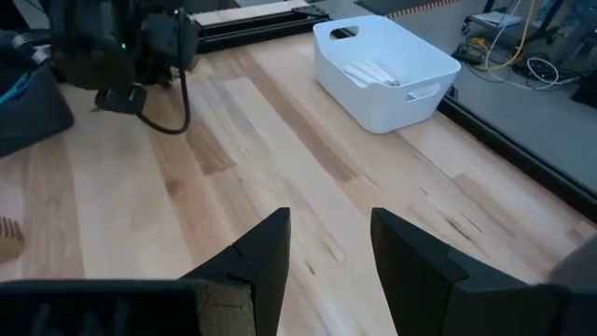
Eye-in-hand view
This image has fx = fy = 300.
1. Work out how far the white bin at (x=387, y=64) is from the camera's viewpoint.
[a] 14 cm [b] 7 cm [c] 27 cm [d] 53 cm
[d]
2. How broad is the white bin at (x=387, y=64)?
[a] 65 cm [b] 37 cm [c] 21 cm [d] 12 cm
[c]
